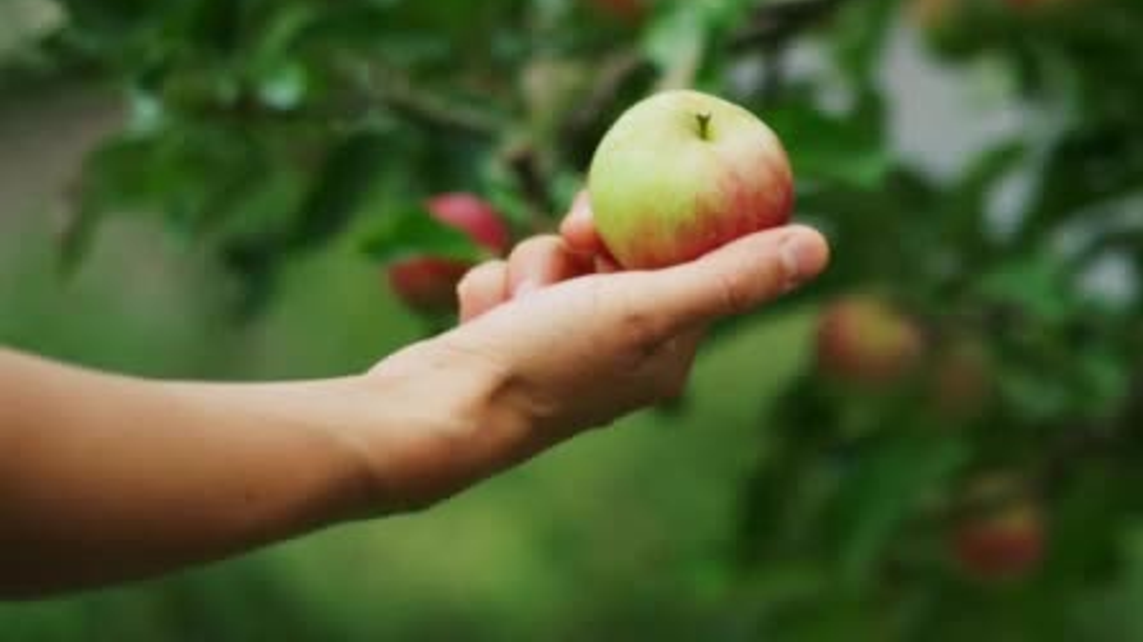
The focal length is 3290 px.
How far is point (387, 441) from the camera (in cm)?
92.0
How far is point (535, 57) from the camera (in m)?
1.567
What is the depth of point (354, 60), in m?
1.548
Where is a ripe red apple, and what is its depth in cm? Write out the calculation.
Location: (686, 180)
Edges: (594, 203), (786, 154)
Size in the image = √((786 − 594)² + (203 − 154)²) = 198 px
Physical size ≈ 6.5 cm
Distance from the camera = focal length × physical size / size in the image = 3290 × 6.5 / 198 = 108.0 cm
